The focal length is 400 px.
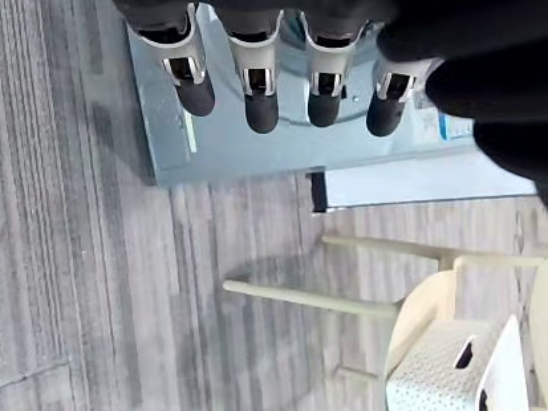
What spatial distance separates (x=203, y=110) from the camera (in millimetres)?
177

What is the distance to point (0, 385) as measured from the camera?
64.8 centimetres

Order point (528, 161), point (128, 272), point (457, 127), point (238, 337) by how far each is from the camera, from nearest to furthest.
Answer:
point (528, 161)
point (457, 127)
point (128, 272)
point (238, 337)

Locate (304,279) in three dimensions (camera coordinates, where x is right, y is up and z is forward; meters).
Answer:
(0.087, -0.205, 1.133)

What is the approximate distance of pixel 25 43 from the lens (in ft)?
2.19

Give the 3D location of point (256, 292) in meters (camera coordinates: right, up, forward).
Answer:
(-0.034, -0.187, 0.897)

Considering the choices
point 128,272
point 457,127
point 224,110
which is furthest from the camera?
point 128,272

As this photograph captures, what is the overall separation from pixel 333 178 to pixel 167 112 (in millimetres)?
567

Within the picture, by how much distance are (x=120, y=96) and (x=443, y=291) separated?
734mm

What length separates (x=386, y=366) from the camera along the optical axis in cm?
65.1

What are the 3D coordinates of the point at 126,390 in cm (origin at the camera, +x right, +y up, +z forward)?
(-25.1, -32.3, 78.1)

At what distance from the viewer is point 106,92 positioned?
751 millimetres

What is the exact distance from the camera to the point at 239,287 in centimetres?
92.8

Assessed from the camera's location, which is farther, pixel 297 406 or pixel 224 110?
pixel 297 406

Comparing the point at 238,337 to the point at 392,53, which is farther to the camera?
the point at 238,337

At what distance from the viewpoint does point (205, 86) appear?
16.0cm

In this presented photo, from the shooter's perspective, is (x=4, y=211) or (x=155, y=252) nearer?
(x=4, y=211)

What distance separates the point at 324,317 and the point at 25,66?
3.005 ft

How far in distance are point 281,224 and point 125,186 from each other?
417 mm

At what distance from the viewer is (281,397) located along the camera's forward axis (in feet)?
3.45

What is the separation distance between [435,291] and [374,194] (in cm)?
38.0

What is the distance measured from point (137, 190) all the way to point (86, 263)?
14.7 centimetres

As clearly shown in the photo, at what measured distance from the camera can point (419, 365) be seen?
642mm
